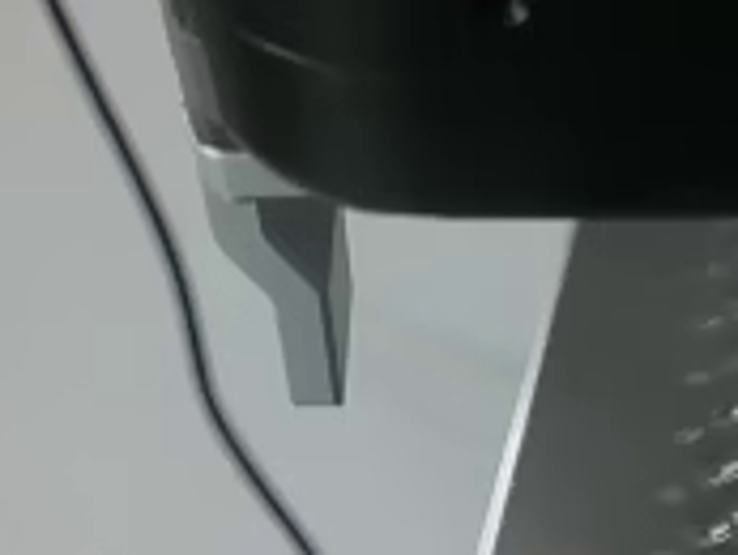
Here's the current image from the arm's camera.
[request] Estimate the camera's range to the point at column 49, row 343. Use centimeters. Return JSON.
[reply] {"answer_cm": 111.7}
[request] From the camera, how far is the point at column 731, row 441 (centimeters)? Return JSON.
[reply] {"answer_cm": 38.9}
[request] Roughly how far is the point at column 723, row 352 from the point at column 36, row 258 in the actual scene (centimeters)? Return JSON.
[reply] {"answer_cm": 85.8}
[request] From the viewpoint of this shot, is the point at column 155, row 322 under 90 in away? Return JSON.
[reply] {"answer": true}
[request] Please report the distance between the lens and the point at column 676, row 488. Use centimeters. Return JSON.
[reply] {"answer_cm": 38.1}
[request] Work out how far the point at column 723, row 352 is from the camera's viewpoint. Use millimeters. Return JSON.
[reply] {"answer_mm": 405}
